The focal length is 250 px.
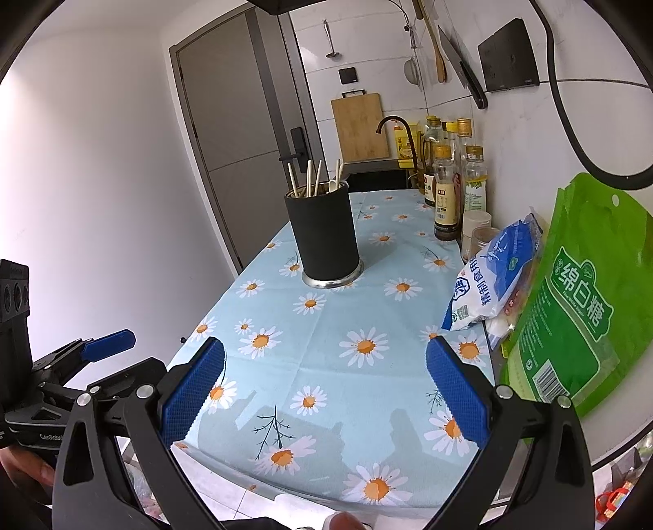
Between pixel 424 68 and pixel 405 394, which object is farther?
pixel 424 68

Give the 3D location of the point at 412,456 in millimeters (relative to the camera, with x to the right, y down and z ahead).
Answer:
(83, 176, 177)

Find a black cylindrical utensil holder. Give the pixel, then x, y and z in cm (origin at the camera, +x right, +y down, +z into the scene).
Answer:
(323, 235), at (0.0, -5.4, 39.4)

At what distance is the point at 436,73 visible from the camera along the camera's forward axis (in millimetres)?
574

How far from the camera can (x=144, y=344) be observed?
1.204m

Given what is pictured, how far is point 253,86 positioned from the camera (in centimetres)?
114.6

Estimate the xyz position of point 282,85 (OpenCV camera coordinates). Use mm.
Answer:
(-232, -1041, 1113)

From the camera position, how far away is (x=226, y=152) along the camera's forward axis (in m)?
1.436

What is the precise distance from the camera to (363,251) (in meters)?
0.521

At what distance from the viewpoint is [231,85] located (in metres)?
1.154

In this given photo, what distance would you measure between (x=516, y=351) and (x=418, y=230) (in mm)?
400

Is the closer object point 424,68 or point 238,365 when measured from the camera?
point 238,365

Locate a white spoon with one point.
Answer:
(334, 184)

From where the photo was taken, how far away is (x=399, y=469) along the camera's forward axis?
0.169 metres

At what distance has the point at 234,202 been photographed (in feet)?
5.401

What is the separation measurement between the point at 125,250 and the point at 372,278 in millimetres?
1400

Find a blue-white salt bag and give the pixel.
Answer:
(494,273)

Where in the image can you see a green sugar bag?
(580, 302)

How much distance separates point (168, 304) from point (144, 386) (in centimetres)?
166.0

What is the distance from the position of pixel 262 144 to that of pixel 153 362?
1522mm

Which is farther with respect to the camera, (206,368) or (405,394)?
(405,394)
